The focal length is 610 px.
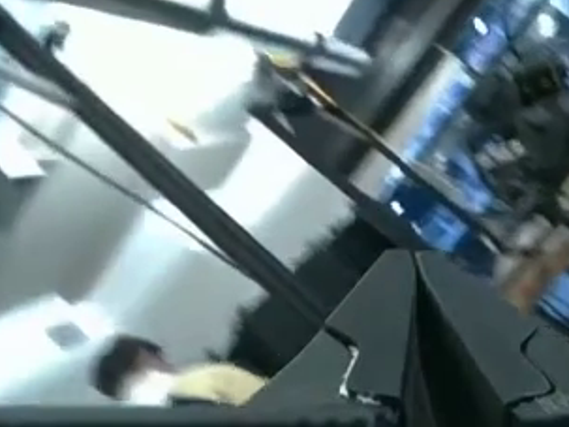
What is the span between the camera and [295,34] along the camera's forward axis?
3.763 metres

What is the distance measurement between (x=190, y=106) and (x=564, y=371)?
390.0 cm

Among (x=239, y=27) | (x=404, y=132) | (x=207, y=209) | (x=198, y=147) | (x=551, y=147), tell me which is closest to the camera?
(x=551, y=147)

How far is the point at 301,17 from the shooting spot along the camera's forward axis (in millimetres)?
4020

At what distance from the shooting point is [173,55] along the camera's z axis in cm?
357.6

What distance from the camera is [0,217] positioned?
3.598 meters

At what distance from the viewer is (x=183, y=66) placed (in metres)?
3.659

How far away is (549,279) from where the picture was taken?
1674mm

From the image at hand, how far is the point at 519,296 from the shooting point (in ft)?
5.609

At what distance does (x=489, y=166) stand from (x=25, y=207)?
11.537ft

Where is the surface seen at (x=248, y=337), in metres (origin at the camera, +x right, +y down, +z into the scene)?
(-0.208, 0.776, 3.970)

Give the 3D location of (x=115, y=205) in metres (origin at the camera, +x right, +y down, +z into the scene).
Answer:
(-1.097, -0.057, 4.225)

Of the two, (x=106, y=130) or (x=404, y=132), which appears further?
(x=404, y=132)

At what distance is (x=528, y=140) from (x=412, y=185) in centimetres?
306.6

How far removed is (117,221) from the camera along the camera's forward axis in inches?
170.52

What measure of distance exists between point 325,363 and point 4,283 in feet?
13.791

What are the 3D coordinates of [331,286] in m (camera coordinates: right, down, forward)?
(0.339, 0.503, 4.273)

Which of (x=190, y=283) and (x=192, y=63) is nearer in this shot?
(x=192, y=63)

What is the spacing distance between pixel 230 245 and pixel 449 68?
12.669 ft

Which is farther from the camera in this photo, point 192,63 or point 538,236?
point 192,63

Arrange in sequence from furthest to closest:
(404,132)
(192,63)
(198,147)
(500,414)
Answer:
(404,132) > (198,147) > (192,63) > (500,414)

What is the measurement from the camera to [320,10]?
4185 mm

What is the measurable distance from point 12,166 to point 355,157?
197.1cm
